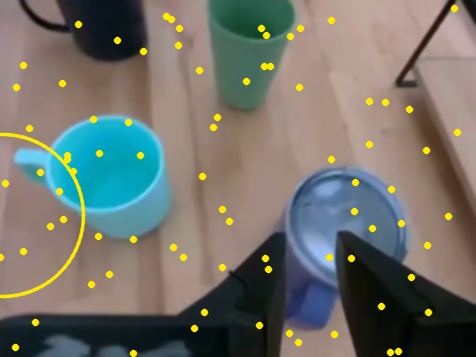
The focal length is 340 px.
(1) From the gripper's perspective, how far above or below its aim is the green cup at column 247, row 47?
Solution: Up 0.069 m.
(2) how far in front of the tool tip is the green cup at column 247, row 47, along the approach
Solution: About 0.232 m.
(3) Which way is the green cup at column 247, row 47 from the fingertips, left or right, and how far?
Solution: Left 0.038 m.
